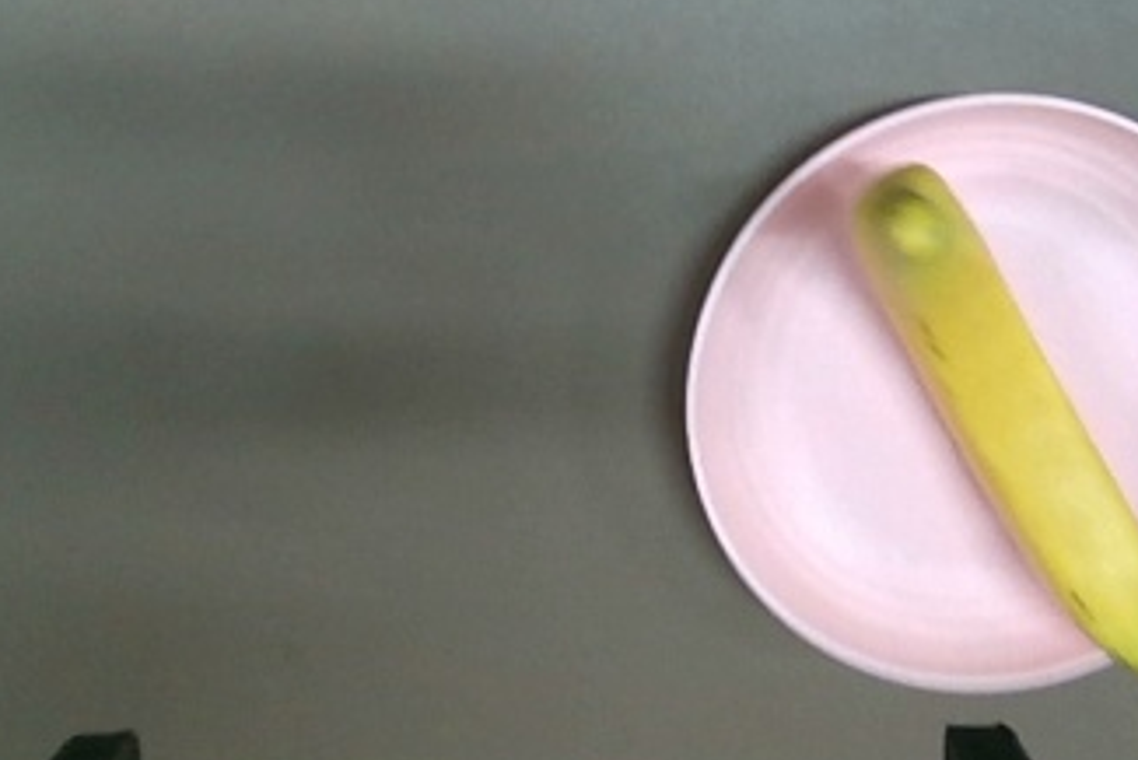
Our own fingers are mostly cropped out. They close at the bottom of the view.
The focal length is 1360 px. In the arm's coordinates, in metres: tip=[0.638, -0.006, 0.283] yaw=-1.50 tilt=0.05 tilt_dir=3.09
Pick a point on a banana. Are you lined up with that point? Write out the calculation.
Banana: pixel (957, 320)
Going straight down, the gripper lands at: (598, 296)
Gap right in the image ~ 0.105 m
Gap up in the image ~ 0.001 m
Image right, in the arm's axes = (cos(yaw), sin(yaw)) = (cos(-1.50), sin(-1.50)) = (0.071, -0.997)
Image up, in the arm's axes = (-sin(yaw), cos(yaw)) = (0.997, 0.071)
Move = gap right * image right + gap up * image up = 0.105 * (0.071, -0.997) + 0.001 * (0.997, 0.071) = (0.008, -0.105) m
Goal = tip + move = (0.638, -0.006) + (0.008, -0.105) = (0.646, -0.111) m
Length of the move = sqrt(0.008**2 + (-0.105)**2) = 0.105 m
Lined up (within 0.02 m)? 0.105 >= 0.02, so no
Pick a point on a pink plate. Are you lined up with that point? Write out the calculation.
Pink plate: pixel (849, 513)
Going straight down, the gripper lands at: (598, 296)
Gap right in the image ~ 0.082 m
Gap up in the image ~ -0.075 m
Image right, in the arm's axes = (cos(yaw), sin(yaw)) = (cos(-1.50), sin(-1.50)) = (0.071, -0.997)
Image up, in the arm's axes = (-sin(yaw), cos(yaw)) = (0.997, 0.071)
Move = gap right * image right + gap up * image up = 0.082 * (0.071, -0.997) + (-0.075) * (0.997, 0.071) = (-0.069, -0.087) m
Goal = tip + move = (0.638, -0.006) + (-0.069, -0.087) = (0.569, -0.093) m
Length of the move = sqrt((-0.069)**2 + (-0.087)**2) = 0.111 m
Lined up (within 0.02 m)? 0.111 >= 0.02, so no
